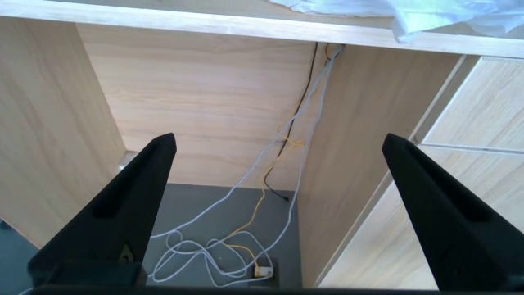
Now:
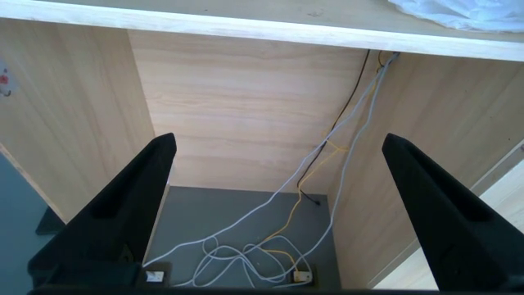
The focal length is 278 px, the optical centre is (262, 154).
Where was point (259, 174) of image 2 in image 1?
[226, 170]
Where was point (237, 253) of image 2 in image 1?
[200, 248]
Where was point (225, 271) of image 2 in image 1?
[186, 266]
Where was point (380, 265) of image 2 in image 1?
[325, 259]
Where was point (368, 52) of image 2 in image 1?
[317, 44]
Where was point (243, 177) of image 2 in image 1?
[211, 172]
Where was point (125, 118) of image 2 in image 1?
[76, 112]
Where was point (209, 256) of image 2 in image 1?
[171, 250]
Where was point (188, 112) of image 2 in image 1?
[147, 107]
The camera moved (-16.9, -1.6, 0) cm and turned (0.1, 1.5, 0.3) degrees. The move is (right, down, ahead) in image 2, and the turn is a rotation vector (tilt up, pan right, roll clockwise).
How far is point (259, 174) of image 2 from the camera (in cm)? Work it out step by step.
Match in image 1: (226, 170)
Lens distortion: small
With the camera's turn undone = (226, 170) rotated by (-0.1, -1.5, -0.3) degrees = (219, 171)
Shift in x = 219 − 259 = -40 px
Pixels from centre = 219 − 262 = -43 px
Depth = (focal length × move right − pixels from centre × move ahead) ÷ shift = (278 × (-16.9) − (-43) × 0) ÷ (-40) = (-4698.2 − 0) ÷ (-40) = -4698.2 ÷ (-40) = 117.5 cm
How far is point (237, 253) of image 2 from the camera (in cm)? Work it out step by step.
Match in image 1: (200, 248)
Lens distortion: small
With the camera's turn undone = (200, 248) rotated by (-0.1, -1.5, -0.3) degrees = (193, 249)
Shift in x = 193 − 237 = -44 px
Pixels from centre = 193 − 262 = -69 px
Depth = (focal length × move right − pixels from centre × move ahead) ÷ shift = (278 × (-16.9) − (-69) × 0) ÷ (-44) = (-4698.2 − 0) ÷ (-44) = -4698.2 ÷ (-44) = 106.8 cm
